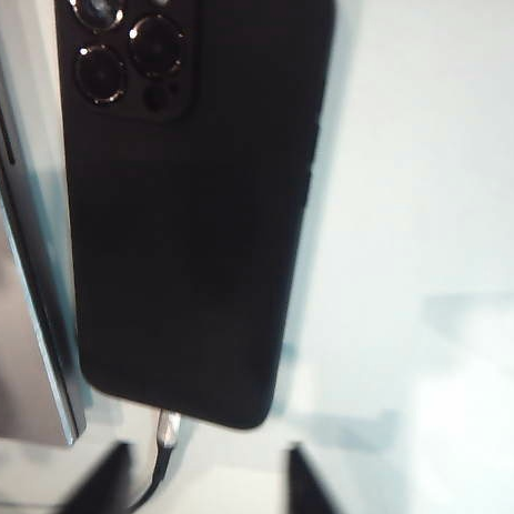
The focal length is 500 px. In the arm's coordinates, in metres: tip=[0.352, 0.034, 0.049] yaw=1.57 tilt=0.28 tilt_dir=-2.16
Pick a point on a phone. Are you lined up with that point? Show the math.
Phone: at (191, 99)
Going straight down, the gripper lands at: (290, 290)
Error right in the image ≈ -0.030 m
Error up in the image ≈ 0.059 m
Image right, in the arm's axes = (cos(yaw), sin(yaw)) = (cos(1.57), sin(1.57)) = (0.001, 1.000)
Image up, in the arm's axes = (-sin(yaw), cos(yaw)) = (-1.000, 0.001)
Move = error right × image right + error up × image up = -0.030 × (0.001, 1.000) + 0.059 × (-1.000, 0.001) = (-0.059, -0.030) m
Target = tip + move = (0.352, 0.034) + (-0.059, -0.030) = (0.293, 0.004) m
Distance to move = √((-0.059)² + (-0.030)²) = 0.066 m
Lined up (within 0.02 m)? 0.066 ≥ 0.02, so no
